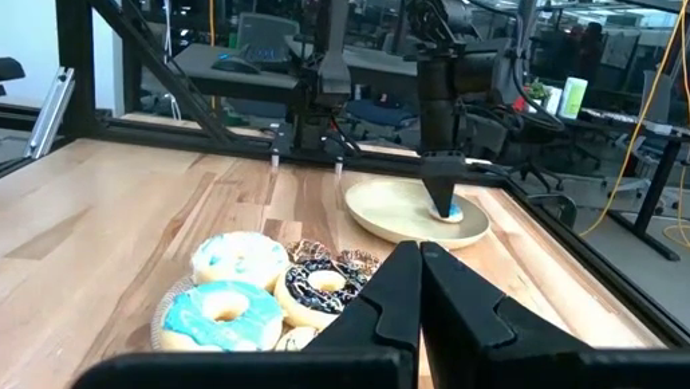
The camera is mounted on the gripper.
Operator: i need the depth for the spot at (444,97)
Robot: 53.2 centimetres
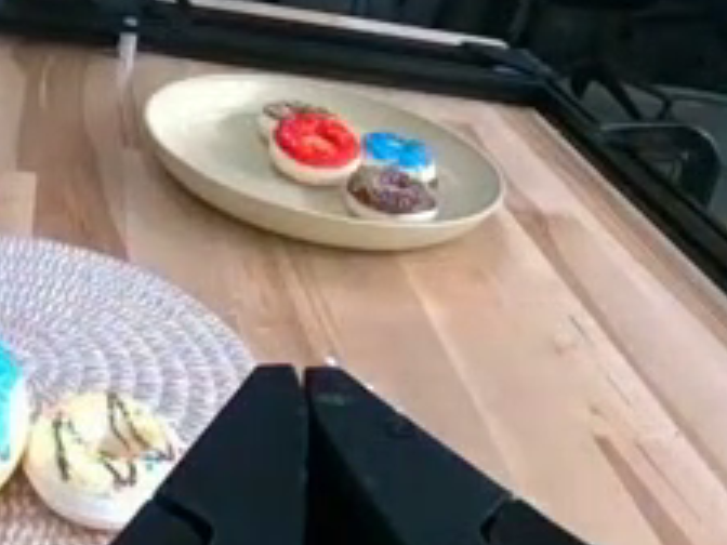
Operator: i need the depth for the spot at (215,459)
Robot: 8.1 centimetres
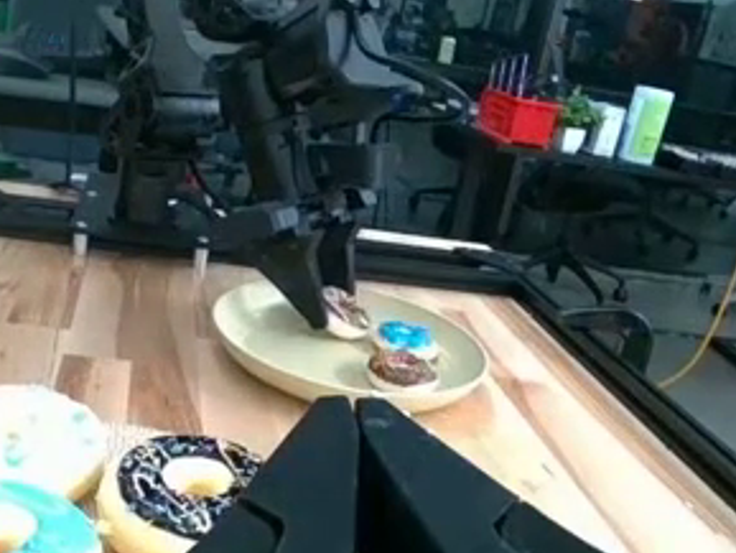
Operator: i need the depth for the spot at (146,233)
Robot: 73.3 centimetres
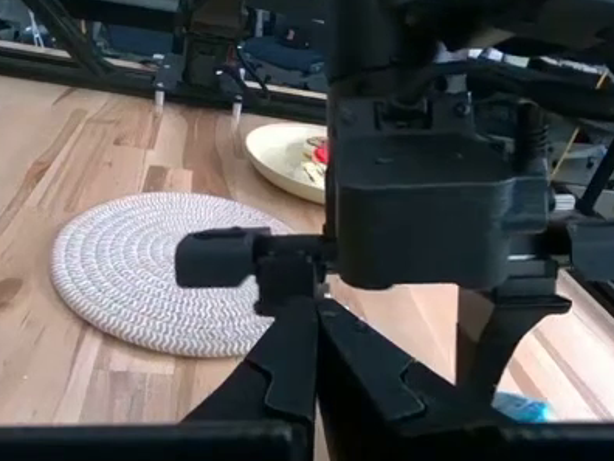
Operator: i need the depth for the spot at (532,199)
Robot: 14.9 centimetres
